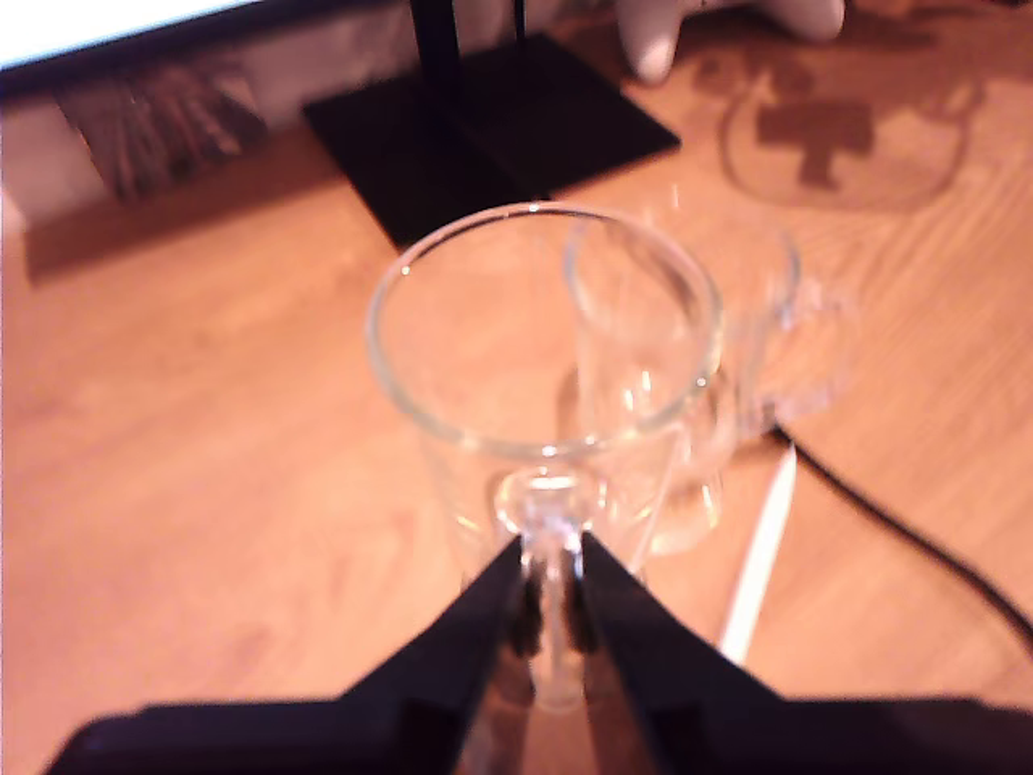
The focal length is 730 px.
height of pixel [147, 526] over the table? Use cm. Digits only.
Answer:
0.0
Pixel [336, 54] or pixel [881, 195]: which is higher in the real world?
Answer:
pixel [336, 54]
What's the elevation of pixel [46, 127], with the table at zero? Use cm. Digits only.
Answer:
4.7
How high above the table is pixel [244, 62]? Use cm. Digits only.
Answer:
4.3
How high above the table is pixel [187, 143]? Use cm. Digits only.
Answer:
1.5
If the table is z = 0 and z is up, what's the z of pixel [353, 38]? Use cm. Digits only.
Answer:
3.5
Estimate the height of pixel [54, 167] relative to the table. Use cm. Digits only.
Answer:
2.4
